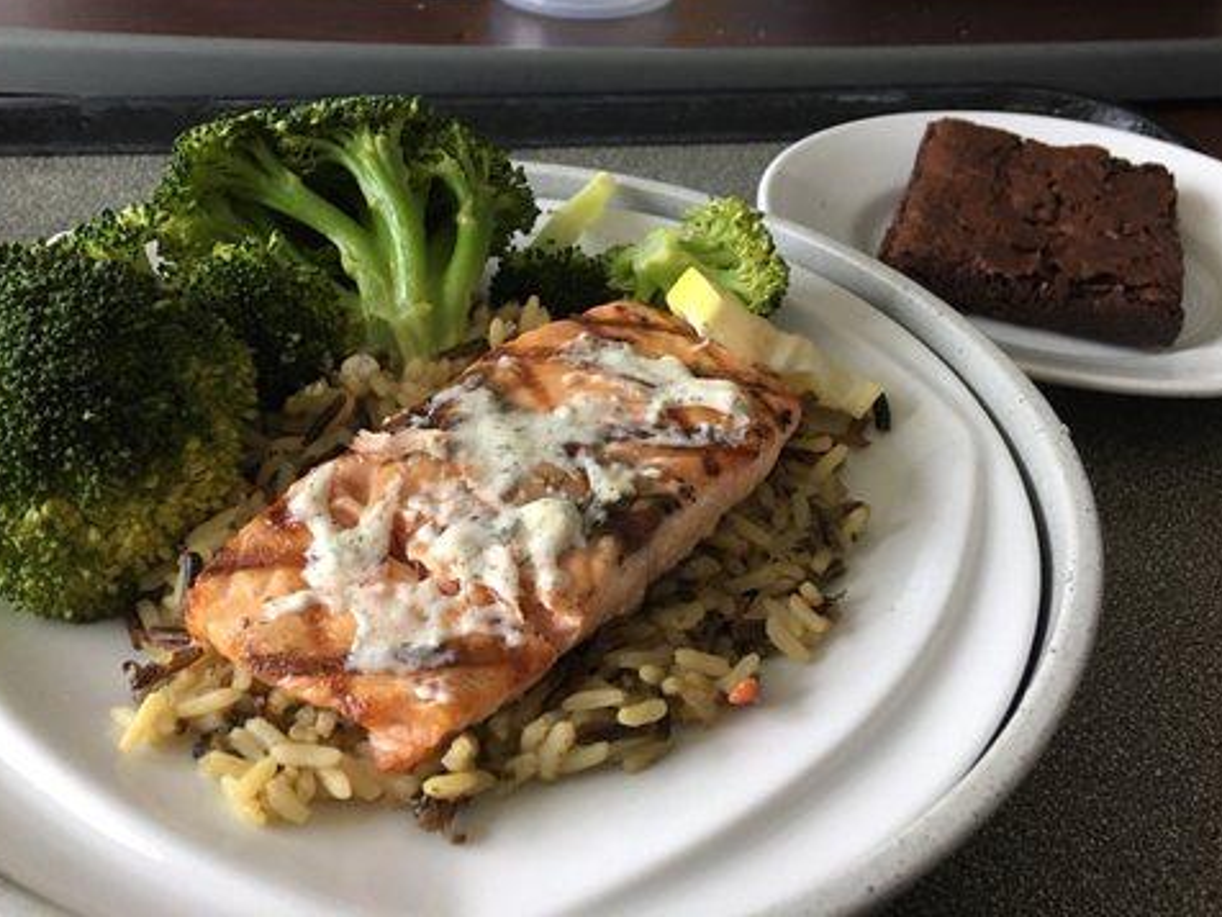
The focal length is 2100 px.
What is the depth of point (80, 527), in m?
0.381
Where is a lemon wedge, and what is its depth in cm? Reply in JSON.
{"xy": [768, 345], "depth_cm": 43.5}
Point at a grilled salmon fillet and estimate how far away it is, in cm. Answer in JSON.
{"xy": [491, 525], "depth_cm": 37.4}
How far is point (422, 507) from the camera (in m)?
0.379
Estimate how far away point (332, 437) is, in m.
0.421
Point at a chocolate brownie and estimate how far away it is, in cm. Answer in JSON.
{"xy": [1041, 235], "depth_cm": 54.4}
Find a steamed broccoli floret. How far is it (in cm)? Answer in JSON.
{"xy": [355, 206], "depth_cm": 47.7}
